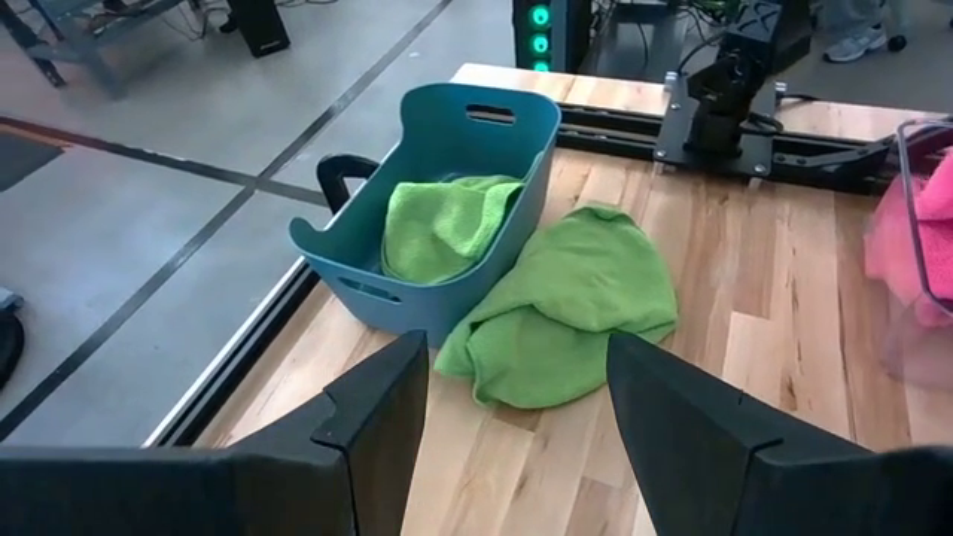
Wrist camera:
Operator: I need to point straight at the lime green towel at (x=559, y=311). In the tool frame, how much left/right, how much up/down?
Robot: 0.057 m right; 0.118 m down
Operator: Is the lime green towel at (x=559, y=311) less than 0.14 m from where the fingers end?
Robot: No
